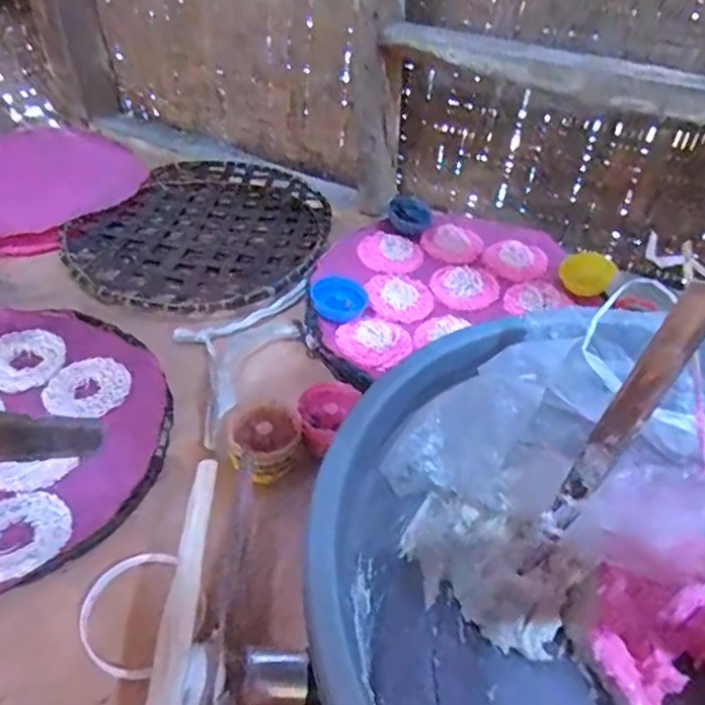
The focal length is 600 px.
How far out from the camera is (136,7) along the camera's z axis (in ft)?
3.720

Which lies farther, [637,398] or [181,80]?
[181,80]

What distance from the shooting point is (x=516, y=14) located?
2.818 feet

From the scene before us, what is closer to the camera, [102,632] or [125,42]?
[102,632]

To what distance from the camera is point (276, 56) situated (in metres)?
1.054

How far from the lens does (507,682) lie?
1.388ft

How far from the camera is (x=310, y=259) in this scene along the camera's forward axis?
2.523 feet

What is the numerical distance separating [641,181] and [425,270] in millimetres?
364

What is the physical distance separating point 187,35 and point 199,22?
0.031 m

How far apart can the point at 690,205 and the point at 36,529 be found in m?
0.859

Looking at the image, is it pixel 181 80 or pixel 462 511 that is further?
pixel 181 80

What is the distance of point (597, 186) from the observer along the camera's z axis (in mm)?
889

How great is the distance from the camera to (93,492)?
50.8 cm

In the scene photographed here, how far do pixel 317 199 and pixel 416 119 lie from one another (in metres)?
0.244

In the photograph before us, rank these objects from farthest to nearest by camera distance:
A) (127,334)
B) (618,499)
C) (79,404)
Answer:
(127,334) > (79,404) > (618,499)

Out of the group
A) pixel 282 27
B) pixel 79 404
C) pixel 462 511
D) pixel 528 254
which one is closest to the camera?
pixel 462 511

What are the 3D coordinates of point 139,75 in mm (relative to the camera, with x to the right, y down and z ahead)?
(-424, -551, 1190)

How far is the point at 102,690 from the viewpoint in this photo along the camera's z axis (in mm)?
403

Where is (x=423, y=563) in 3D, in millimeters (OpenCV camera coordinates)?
(57, 169, 478)

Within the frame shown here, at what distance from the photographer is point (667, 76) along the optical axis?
694mm

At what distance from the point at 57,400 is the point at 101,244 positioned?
11.66 inches

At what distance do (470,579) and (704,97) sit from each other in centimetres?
59.3

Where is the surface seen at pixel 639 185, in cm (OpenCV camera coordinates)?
(40.5, -23.5, 84.3)
